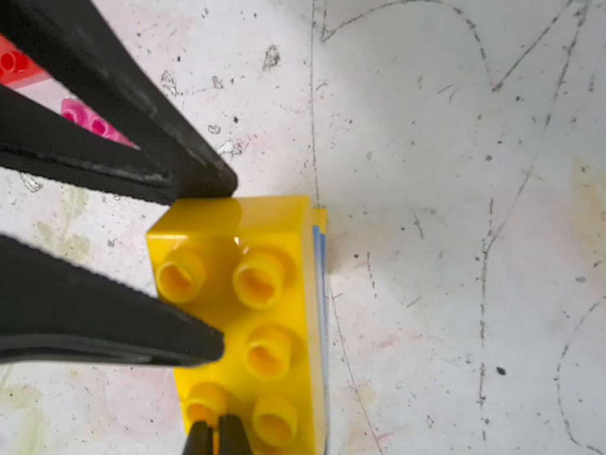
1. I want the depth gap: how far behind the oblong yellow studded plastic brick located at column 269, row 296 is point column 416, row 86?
~11.0 centimeters
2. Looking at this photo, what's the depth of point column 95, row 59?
~6.6 centimeters
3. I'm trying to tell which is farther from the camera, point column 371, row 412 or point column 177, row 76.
Point column 371, row 412
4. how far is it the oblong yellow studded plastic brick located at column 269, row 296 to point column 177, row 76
~14.7 centimeters
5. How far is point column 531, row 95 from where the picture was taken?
~19.1 centimeters
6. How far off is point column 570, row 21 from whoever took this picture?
~18.4 centimeters
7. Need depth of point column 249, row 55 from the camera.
~19.0 centimeters
